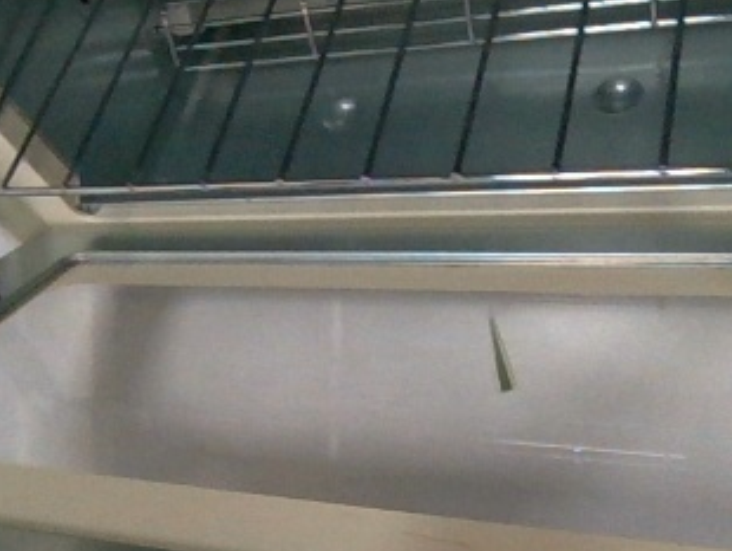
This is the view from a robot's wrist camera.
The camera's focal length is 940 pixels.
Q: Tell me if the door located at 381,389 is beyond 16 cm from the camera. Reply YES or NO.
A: YES
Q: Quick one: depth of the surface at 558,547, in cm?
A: approx. 15.8 cm
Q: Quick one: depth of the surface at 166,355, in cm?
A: approx. 33.9 cm
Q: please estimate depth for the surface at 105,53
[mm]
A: approx. 349 mm
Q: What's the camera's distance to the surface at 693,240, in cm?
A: approx. 24.7 cm
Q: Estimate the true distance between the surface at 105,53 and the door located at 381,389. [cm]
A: approx. 16.1 cm
